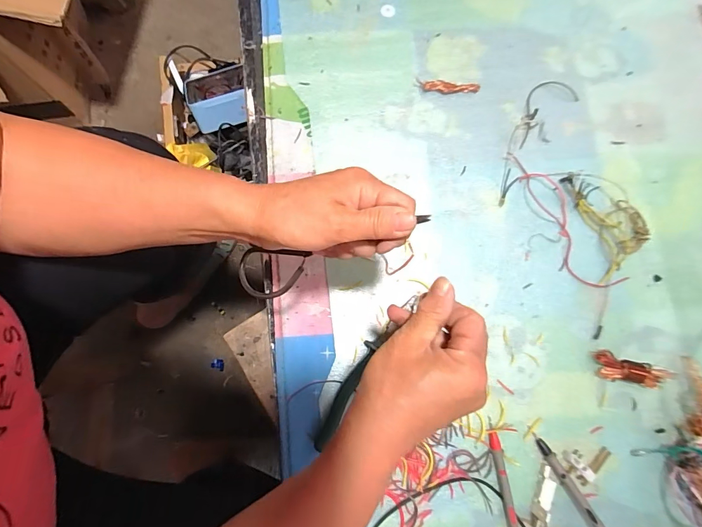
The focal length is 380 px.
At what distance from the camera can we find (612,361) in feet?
1.410

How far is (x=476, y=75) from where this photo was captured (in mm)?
509

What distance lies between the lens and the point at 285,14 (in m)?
0.522

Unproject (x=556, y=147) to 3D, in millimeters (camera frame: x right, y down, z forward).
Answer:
(269, -152, 491)

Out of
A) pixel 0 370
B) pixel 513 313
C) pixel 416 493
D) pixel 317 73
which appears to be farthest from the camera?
pixel 317 73

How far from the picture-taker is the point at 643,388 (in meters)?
0.437

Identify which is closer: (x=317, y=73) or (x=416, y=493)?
(x=416, y=493)

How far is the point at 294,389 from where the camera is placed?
0.429 meters

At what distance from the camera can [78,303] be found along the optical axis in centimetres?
37.1

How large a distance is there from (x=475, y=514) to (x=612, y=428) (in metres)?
0.186

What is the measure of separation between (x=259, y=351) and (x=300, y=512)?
9.90 inches

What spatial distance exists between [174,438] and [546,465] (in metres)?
0.597

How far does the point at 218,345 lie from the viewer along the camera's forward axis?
718 mm

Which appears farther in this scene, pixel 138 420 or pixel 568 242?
pixel 138 420

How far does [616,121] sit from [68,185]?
61.2cm

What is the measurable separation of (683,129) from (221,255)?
2.443ft

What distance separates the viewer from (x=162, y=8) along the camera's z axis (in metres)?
0.859

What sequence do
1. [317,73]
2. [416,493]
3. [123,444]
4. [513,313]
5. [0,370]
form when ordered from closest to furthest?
[0,370]
[416,493]
[513,313]
[317,73]
[123,444]

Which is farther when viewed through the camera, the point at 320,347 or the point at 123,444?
the point at 123,444

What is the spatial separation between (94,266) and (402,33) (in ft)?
1.571

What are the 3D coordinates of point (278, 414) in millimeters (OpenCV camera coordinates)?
(-85, 176, 436)

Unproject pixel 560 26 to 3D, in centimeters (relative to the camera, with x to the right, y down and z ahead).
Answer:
(29.5, -33.3, 52.8)

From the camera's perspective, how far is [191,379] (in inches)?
27.82
